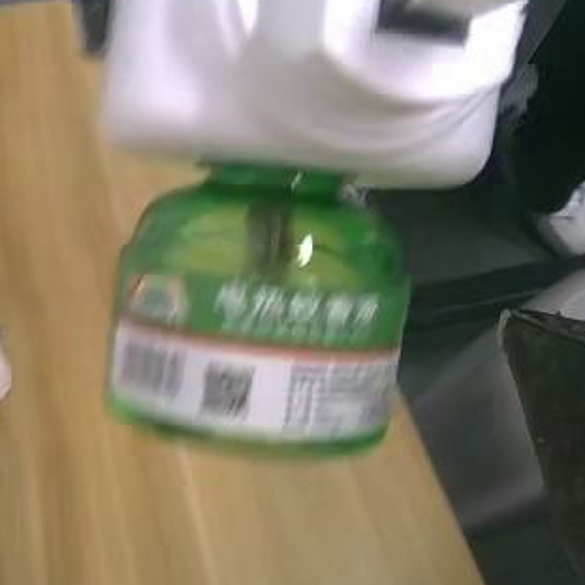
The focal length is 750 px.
the bottle measured width ... 38 millimeters
sensor-to-white label distance ... 90 millimeters
object length the white label ... 38 millimeters
sensor-to-bottle distance ... 90 millimeters
gripper opening for the white label ... 11 millimeters
